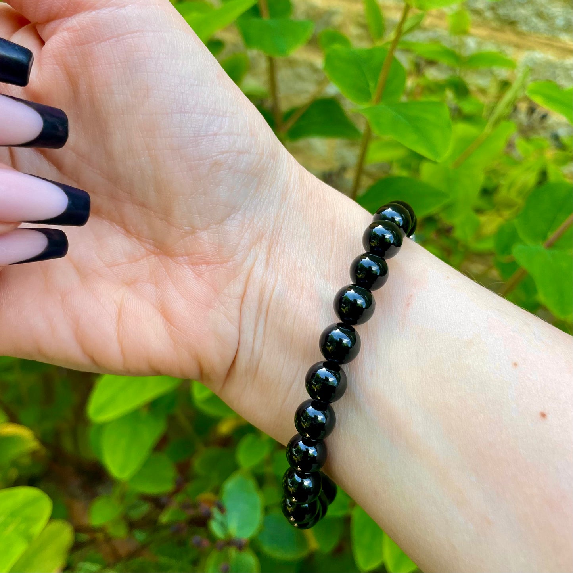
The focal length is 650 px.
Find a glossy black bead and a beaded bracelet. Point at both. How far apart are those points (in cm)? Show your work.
Glossy black bead: pixel (354, 304), depth ≈ 12.8 cm
Beaded bracelet: pixel (329, 373), depth ≈ 12.8 cm
Offset in the image plane ≈ 1.4 cm
Depth offset = 12.8 − 12.8 = 0.0 cm
Distance = √(offset in the image plane² + depth offset²) = √(1.4² + 0.0²) = 1.4 cm
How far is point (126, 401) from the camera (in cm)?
14.6
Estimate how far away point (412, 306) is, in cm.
13.6
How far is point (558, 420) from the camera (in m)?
0.118
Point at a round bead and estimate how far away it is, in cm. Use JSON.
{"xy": [325, 382], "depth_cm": 12.7}
